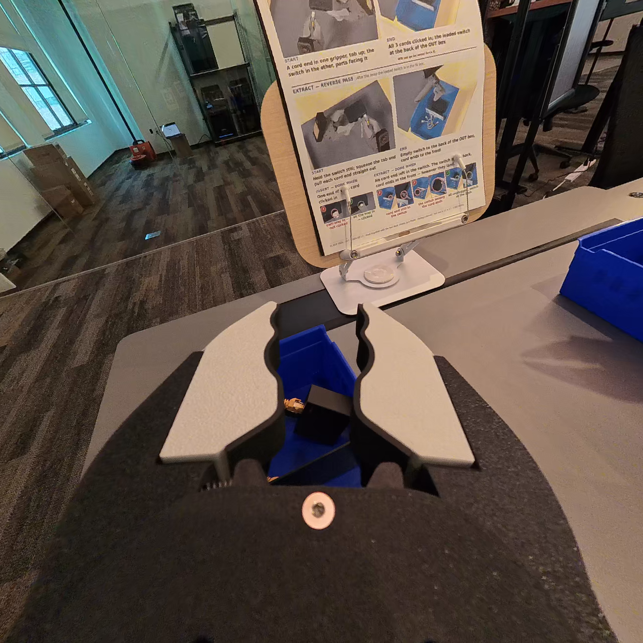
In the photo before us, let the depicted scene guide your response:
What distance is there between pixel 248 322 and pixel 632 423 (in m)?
0.458

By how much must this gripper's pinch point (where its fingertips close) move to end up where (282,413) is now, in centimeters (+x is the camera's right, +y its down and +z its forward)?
(-1.0, 3.3, -7.0)

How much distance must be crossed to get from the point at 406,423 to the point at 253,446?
0.040 metres

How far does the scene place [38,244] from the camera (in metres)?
3.186

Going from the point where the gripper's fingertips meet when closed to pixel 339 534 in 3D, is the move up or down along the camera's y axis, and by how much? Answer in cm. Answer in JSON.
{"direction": "down", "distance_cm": 4.5}

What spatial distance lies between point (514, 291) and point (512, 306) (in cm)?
4.6

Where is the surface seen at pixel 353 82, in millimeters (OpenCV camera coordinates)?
(41, -300, 338)

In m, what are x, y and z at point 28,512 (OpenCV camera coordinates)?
(-1.138, 0.743, 1.047)

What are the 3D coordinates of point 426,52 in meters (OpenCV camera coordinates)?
(0.135, -0.348, 0.349)

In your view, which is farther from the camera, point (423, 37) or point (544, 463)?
point (423, 37)

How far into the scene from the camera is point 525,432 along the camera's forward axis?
32.4cm

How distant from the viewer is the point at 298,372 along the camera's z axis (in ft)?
1.271

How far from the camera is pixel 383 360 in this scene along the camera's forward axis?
0.298 ft

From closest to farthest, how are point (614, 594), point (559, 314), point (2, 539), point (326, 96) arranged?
point (614, 594) < point (326, 96) < point (559, 314) < point (2, 539)

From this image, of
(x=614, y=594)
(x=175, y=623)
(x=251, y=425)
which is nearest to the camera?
(x=175, y=623)

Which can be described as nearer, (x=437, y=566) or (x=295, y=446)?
(x=437, y=566)

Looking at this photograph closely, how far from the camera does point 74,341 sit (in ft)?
5.783

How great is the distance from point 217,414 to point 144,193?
5.165 m

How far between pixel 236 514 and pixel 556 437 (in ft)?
1.334

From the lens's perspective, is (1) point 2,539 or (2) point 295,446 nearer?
(2) point 295,446

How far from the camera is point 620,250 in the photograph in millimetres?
451

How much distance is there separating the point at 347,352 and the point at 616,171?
4.062 ft

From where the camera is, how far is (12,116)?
12.748 feet

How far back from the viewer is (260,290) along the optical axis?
1.843m

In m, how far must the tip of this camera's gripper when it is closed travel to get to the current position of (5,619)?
1.514

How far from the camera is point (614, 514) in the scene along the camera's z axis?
26.1cm

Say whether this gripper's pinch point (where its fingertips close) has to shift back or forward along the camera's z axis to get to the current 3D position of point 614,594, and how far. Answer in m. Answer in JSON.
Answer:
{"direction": "forward", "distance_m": 0.082}
